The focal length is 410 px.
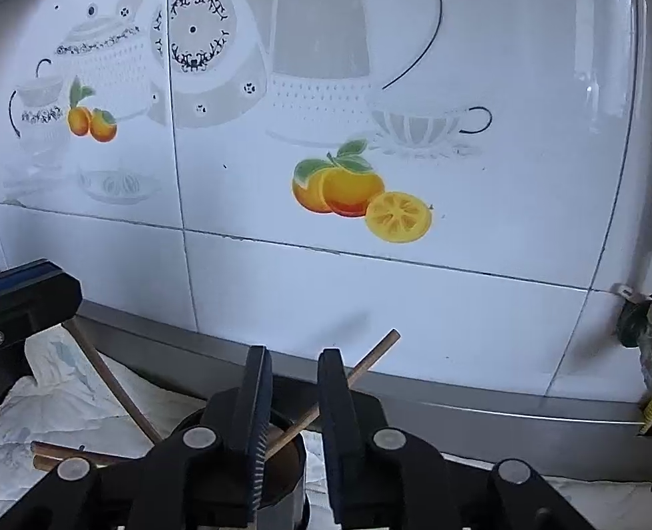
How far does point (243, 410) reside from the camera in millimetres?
87

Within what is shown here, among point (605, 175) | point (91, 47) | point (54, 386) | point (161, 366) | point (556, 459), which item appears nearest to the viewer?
point (605, 175)

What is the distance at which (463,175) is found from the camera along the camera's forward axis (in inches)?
10.08

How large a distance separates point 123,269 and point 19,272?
0.883ft

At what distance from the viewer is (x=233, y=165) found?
295mm

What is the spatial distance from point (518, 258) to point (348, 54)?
0.182m

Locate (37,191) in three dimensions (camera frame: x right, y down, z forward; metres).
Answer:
(-0.318, -0.080, 0.366)

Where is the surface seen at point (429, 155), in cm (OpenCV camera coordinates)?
(6.9, -7.1, 25.7)

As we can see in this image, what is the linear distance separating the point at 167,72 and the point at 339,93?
0.135 metres

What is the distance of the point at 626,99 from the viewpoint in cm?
19.9

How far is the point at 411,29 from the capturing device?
0.221 m

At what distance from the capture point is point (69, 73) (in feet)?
0.950

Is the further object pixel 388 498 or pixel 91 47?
pixel 91 47

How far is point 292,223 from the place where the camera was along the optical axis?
305 millimetres

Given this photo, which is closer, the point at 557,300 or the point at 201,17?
the point at 201,17

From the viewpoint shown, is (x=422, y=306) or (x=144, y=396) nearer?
(x=422, y=306)

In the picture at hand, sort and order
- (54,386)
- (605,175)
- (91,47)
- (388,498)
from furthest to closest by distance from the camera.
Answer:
(54,386) > (91,47) > (605,175) > (388,498)

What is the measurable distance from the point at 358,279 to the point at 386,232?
45 millimetres

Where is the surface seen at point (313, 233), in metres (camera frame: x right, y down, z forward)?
(-0.009, -0.024, 0.305)

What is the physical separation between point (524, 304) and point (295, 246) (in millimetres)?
182

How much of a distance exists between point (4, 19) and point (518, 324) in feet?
1.901

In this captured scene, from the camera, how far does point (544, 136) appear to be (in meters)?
0.229

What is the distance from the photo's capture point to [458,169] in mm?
255
